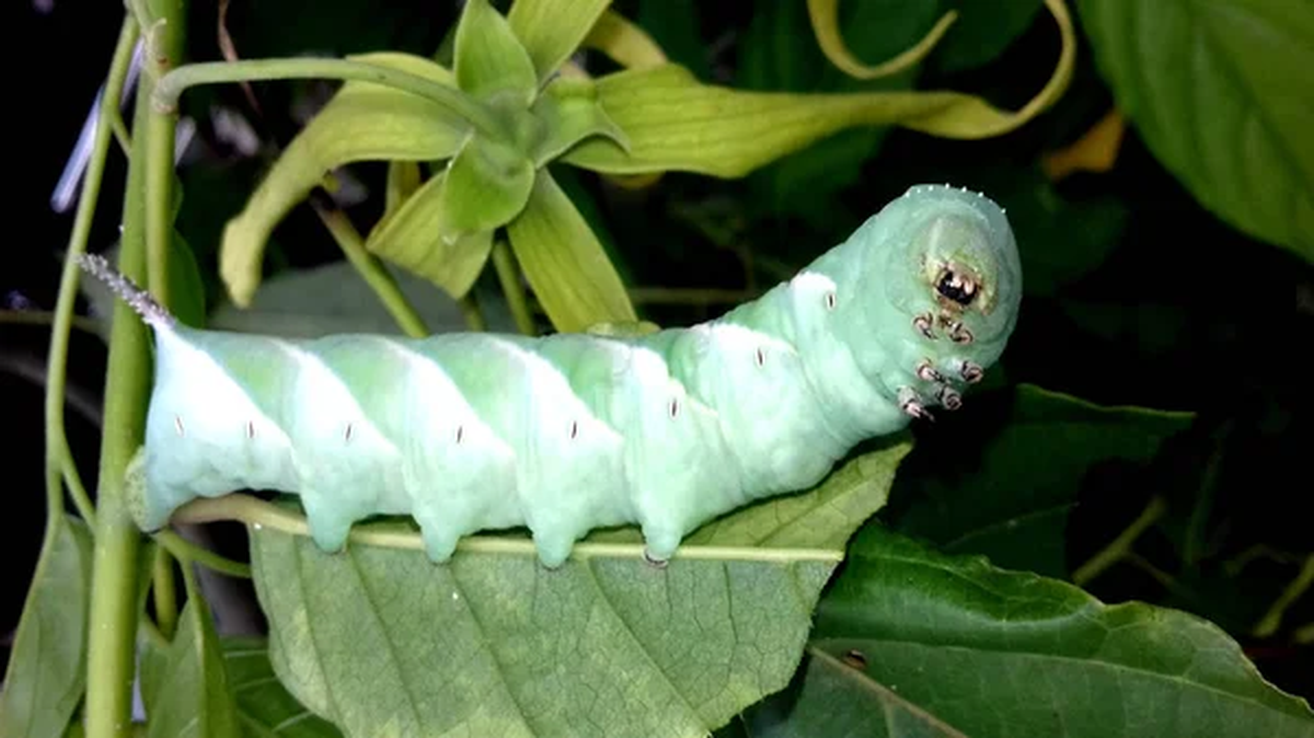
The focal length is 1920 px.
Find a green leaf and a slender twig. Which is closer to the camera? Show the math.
Green leaf: at (752, 121), depth ≈ 19.4 cm
Slender twig: at (325, 68), depth ≈ 17.0 cm
Comparison: 17.0 < 19.4
Closer to the camera: slender twig
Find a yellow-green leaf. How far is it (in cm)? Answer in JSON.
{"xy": [336, 147], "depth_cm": 19.1}
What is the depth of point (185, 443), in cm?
17.4
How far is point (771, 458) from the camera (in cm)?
17.1
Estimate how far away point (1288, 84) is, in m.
0.187
